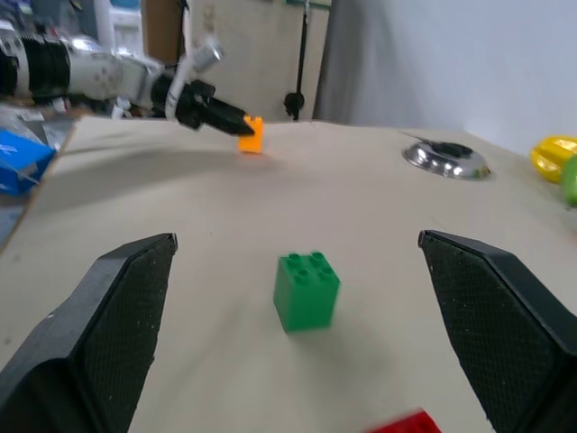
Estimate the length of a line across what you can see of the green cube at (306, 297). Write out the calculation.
True size ~ 5.0 cm
Edges: (304, 254), (308, 330)
Size in pixels = sqrt((308 - 304)**2 + (330 - 254)**2) = 76 px
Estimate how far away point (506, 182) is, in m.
0.54
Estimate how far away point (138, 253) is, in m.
0.08
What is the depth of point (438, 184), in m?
0.50
